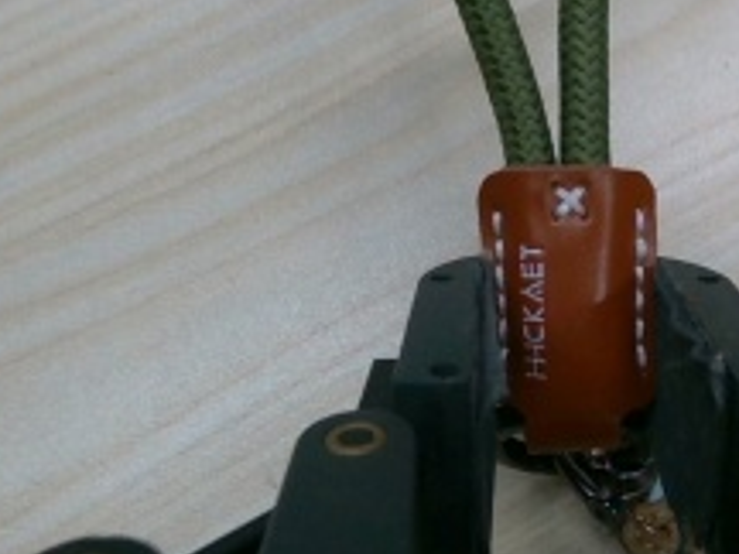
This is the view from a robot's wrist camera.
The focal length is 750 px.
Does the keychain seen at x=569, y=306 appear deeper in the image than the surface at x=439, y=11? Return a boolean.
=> false
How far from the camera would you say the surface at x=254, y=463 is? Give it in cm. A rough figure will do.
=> 14 centimeters.
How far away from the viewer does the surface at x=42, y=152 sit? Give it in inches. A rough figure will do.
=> Around 6 inches.
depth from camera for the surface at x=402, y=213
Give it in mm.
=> 142 millimeters.
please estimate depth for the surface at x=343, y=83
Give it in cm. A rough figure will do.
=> The depth is 15 centimeters.
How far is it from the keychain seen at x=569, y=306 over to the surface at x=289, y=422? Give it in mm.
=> The distance is about 64 millimeters.
